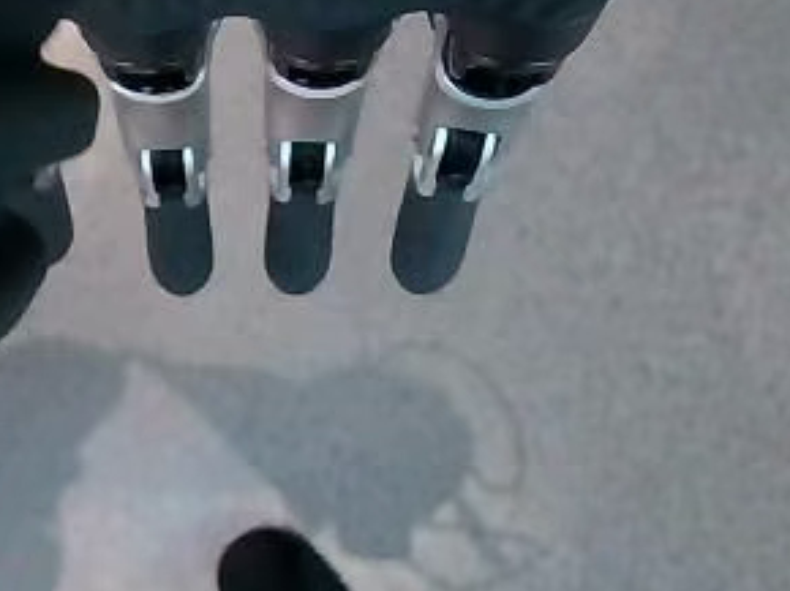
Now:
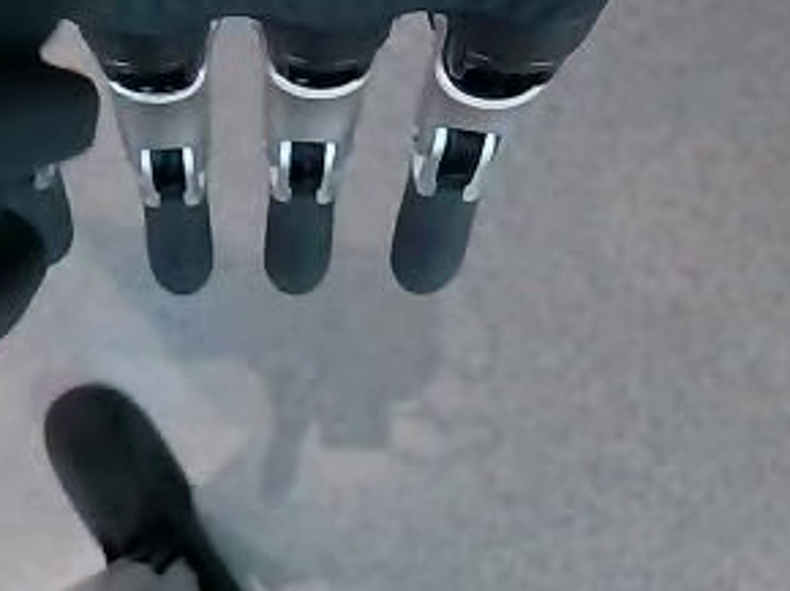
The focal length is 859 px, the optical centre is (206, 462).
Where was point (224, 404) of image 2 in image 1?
[412, 543]
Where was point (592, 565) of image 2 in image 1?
out of view
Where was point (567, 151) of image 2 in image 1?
[778, 257]
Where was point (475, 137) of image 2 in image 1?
on the gripper
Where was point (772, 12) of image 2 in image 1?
out of view
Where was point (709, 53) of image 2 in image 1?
out of view
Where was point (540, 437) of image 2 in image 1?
[786, 566]
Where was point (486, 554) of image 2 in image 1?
out of view
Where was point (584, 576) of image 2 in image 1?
out of view
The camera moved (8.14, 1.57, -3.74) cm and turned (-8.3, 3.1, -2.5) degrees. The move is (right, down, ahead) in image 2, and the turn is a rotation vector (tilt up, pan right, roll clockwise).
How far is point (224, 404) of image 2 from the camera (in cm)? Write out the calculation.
In image 1: (412, 543)
Lens distortion: small
Without the rotation = (412, 543) rotated by (8.3, -3.1, 2.5) degrees = (362, 426)
Parallax in x = 362 − 224 = 138 px
Pixels from centre = 362 − 206 = 156 px
Depth = (focal length × move right − pixels from centre × move ahead) / parallax = (859 × 8.14 − 156 × (-3.74)) / 138 = (6992.26 − (-583.44)) / 138 = 7575.7 / 138 = 54.9 cm
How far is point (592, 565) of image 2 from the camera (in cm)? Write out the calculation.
In image 1: out of view, so can't triangulate
Depth by eye ≈ 51.8 cm
